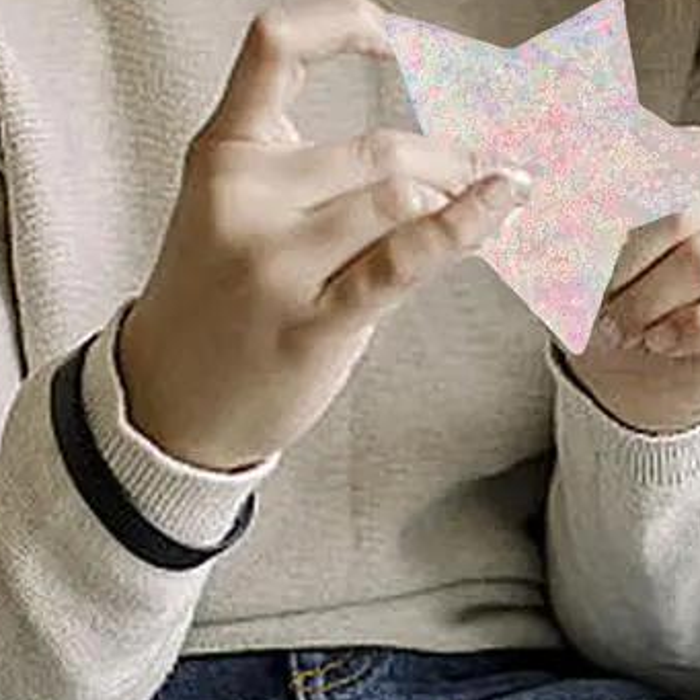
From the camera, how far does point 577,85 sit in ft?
3.21

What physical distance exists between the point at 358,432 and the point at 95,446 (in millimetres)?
227

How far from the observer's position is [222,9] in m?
1.12

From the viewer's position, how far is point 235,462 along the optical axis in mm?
939

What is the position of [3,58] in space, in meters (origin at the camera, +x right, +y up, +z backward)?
(-0.12, 0.10, -1.08)

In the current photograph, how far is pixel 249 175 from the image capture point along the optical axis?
0.90 m

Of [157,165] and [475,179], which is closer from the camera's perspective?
[475,179]

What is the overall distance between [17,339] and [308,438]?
0.39ft

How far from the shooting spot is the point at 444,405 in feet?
3.81

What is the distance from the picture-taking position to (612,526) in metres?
1.12

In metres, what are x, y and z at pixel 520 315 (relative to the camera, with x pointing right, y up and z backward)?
(0.07, 0.01, -1.17)

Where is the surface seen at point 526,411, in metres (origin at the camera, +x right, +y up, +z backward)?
(0.07, -0.02, -1.18)

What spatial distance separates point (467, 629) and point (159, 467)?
28 cm

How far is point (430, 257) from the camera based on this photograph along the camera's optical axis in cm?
87

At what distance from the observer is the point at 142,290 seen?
1.01 meters

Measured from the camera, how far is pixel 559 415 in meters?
1.11

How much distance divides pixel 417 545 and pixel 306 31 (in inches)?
12.7

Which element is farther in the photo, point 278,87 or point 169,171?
point 169,171

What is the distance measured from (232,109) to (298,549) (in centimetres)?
28

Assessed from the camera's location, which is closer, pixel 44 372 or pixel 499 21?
pixel 44 372

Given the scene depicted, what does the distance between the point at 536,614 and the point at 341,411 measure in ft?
0.42
